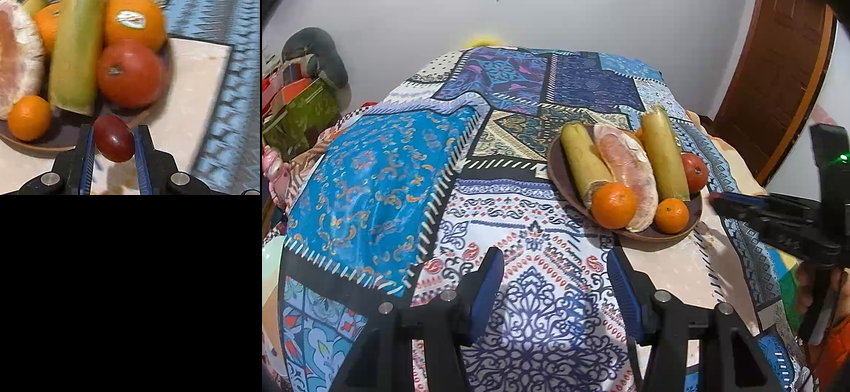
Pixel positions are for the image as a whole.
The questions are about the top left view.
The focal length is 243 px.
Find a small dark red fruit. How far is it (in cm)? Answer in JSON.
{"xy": [114, 138], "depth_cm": 11.2}
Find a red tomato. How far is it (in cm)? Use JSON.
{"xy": [128, 73], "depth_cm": 15.8}
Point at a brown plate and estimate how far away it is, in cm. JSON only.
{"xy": [24, 142], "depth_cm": 16.3}
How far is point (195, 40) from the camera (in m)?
0.240
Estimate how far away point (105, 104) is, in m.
0.192
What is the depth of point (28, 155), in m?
0.175
